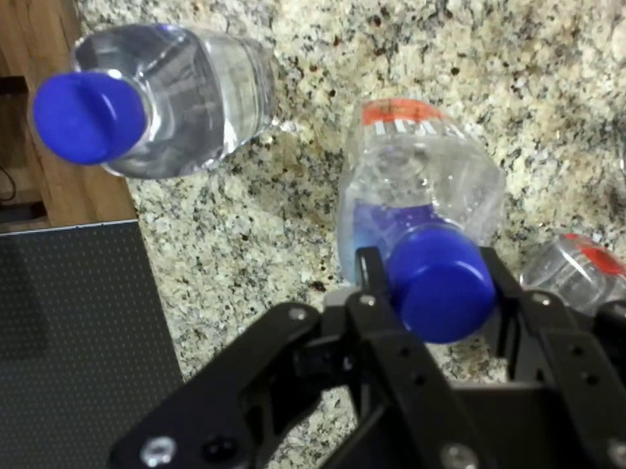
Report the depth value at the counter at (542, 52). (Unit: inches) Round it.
Depth: 12 inches.

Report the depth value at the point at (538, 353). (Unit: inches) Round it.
Depth: 4 inches.

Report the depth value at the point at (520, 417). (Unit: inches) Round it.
Depth: 3 inches.

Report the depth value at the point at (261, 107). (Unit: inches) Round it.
Depth: 11 inches.

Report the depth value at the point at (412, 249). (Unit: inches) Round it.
Depth: 5 inches.

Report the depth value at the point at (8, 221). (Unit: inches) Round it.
Depth: 54 inches.

